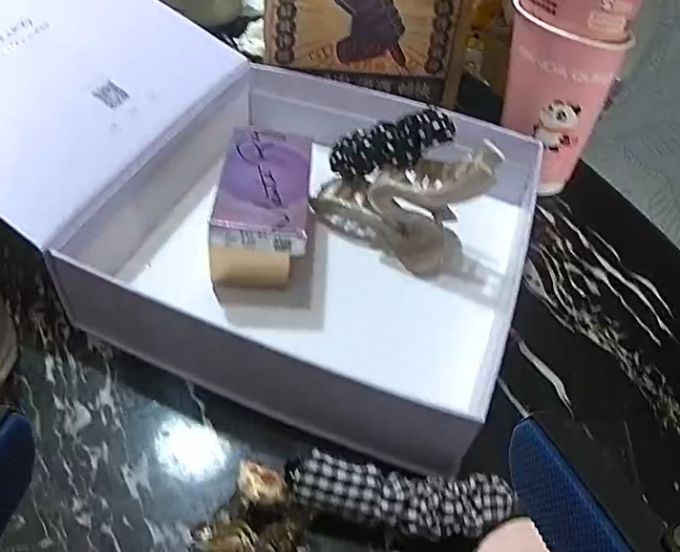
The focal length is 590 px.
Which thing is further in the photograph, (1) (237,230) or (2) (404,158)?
(2) (404,158)

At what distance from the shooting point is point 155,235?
357 mm

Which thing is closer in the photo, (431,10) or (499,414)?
(499,414)

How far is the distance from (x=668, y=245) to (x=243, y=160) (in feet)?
1.051

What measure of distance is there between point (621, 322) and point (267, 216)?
231mm

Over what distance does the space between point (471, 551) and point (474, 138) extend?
0.862 ft

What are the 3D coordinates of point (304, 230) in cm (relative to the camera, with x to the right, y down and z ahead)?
(-1.8, -2.3, 29.7)

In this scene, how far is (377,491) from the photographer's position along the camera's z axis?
23.1cm

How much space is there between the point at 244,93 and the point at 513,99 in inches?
7.69

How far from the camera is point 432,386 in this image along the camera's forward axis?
30.1cm

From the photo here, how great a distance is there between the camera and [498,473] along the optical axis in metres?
0.273

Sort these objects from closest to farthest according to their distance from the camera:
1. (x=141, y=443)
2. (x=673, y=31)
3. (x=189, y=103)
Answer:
(x=141, y=443) < (x=189, y=103) < (x=673, y=31)

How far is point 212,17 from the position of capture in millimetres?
549

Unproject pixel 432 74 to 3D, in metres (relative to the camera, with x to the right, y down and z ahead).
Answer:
(0.073, -0.152, 0.428)

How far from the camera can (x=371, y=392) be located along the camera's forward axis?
239 millimetres

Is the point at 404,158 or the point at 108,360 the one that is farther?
the point at 404,158

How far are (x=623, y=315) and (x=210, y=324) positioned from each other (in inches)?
10.24

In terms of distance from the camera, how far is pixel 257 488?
225 millimetres

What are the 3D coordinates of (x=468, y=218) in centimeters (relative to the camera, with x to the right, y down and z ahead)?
(8.8, -3.8, 39.2)

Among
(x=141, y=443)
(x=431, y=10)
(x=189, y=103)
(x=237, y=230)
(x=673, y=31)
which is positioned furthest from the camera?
(x=673, y=31)

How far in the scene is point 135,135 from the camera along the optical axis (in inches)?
12.82

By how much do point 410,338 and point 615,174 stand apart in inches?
27.73

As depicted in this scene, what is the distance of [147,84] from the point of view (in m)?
0.350
